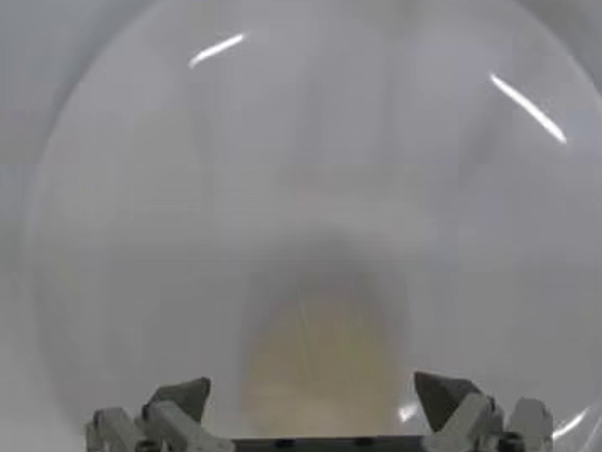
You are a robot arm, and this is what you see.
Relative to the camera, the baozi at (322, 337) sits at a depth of 299 millimetres.
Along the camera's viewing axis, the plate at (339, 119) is 312 millimetres out.
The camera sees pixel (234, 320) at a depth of 300 millimetres.
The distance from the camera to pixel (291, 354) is 298 millimetres.
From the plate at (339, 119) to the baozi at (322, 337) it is 120 millimetres.
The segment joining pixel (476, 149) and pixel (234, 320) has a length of 162 millimetres.
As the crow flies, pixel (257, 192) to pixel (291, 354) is 90 millimetres.
